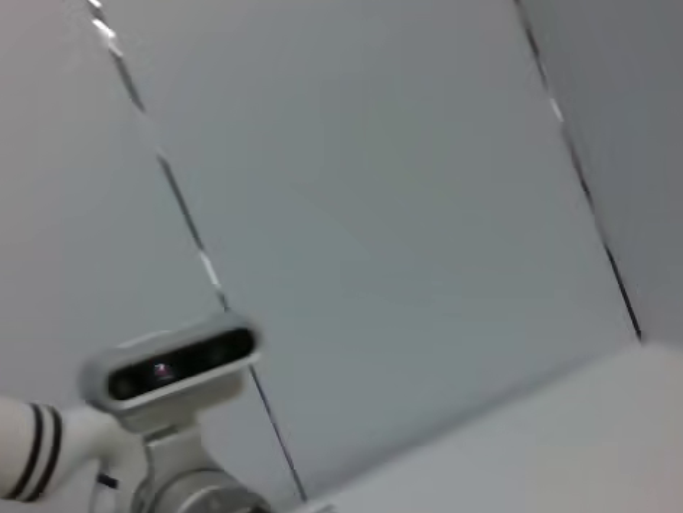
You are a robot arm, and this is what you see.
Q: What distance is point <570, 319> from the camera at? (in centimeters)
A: 97.3
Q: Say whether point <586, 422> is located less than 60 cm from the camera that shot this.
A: no
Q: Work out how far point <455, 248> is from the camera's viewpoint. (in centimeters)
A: 94.3
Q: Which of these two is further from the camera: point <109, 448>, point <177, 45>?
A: point <177, 45>
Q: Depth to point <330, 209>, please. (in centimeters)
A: 91.4
